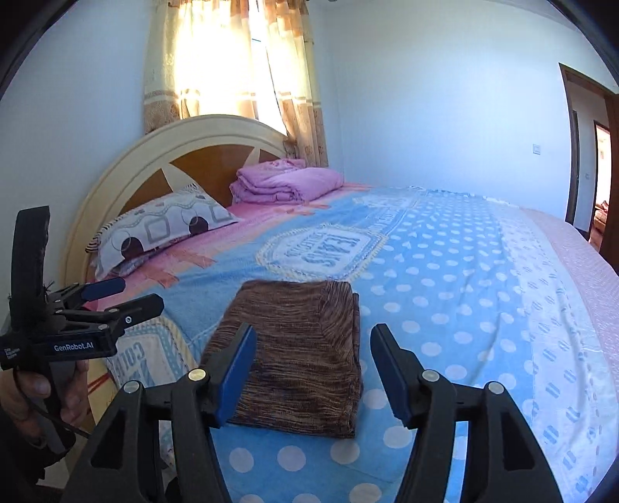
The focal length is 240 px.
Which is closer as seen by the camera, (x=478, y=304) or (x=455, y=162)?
(x=478, y=304)

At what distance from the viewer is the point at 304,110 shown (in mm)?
1504

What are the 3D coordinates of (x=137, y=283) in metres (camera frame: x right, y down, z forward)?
(-0.467, 0.047, 0.511)

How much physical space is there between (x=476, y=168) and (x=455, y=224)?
1.502m

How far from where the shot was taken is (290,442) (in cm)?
19.6

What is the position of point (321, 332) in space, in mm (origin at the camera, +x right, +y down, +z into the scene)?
(14, 87, 301)

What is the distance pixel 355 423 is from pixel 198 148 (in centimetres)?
126.5

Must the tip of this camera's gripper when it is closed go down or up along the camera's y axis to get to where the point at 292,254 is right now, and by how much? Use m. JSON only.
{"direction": "up", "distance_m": 0.067}

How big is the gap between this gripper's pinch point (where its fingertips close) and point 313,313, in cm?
20.4

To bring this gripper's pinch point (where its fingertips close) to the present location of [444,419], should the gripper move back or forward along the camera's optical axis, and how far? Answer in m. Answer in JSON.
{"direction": "back", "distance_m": 0.076}

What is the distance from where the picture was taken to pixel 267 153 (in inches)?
54.53

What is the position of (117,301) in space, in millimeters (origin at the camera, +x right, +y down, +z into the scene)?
(-481, 89, 437)

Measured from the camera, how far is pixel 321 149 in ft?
5.944

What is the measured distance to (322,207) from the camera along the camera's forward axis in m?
0.980

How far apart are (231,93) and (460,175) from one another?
194.1 centimetres

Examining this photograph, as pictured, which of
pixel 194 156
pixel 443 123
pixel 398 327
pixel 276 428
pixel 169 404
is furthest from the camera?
pixel 443 123

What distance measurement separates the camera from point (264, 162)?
51.36 inches

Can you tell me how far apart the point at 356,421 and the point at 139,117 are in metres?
1.314

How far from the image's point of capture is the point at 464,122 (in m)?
1.470

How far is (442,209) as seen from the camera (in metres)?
0.869

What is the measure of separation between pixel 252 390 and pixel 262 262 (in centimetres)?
36.6

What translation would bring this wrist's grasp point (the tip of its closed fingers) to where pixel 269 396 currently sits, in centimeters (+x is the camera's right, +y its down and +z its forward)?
(-4.8, 10.9, 10.3)

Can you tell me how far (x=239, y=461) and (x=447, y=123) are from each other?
94.65 inches

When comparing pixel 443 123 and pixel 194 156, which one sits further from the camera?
pixel 443 123

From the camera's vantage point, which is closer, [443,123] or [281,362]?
[281,362]

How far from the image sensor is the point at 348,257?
556 millimetres

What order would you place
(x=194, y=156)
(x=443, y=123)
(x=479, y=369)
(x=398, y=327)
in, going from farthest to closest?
(x=443, y=123), (x=194, y=156), (x=398, y=327), (x=479, y=369)
